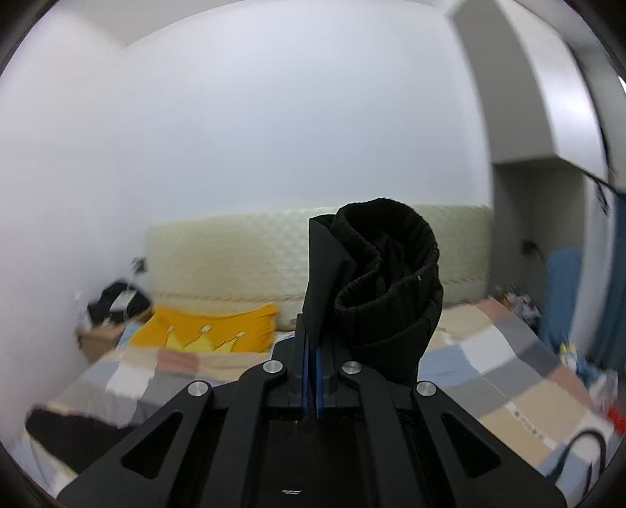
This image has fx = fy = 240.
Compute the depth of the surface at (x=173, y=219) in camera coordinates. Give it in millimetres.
1078
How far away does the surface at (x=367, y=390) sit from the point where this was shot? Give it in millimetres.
65
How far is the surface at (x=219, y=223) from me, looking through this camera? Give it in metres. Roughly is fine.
1.00
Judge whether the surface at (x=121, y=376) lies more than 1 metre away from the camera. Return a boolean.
false
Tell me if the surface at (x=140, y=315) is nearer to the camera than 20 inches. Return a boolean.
false
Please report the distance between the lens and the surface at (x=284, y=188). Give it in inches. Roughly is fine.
41
